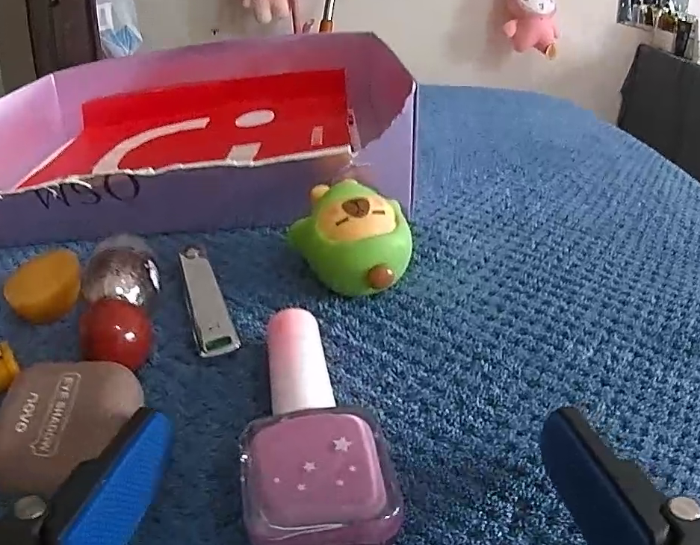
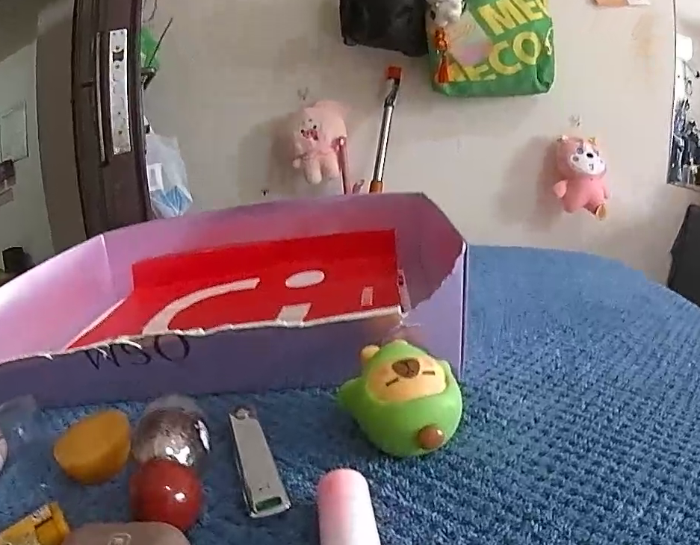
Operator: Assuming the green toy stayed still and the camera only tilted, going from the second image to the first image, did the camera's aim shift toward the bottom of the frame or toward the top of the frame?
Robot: toward the bottom of the frame
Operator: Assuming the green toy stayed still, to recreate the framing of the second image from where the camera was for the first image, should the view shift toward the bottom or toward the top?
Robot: toward the top
